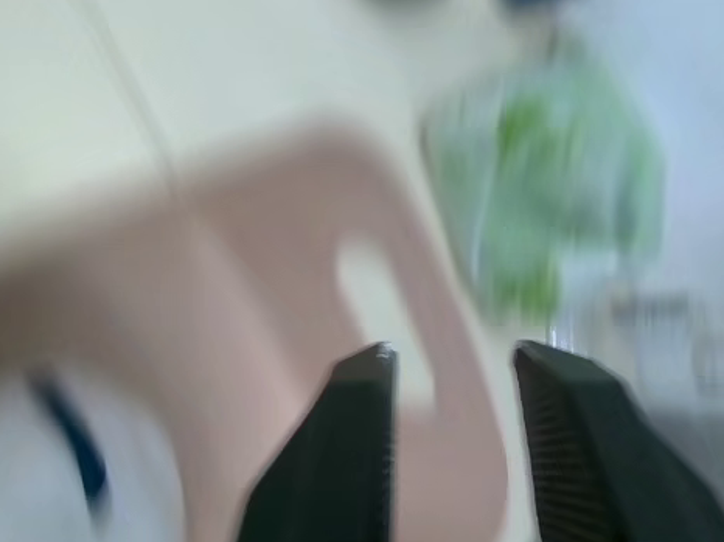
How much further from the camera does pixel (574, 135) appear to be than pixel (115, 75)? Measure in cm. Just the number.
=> 13.2
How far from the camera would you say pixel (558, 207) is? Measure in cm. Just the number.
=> 38.2
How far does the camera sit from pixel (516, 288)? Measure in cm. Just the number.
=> 42.0
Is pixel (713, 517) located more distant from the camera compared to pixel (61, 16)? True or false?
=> false
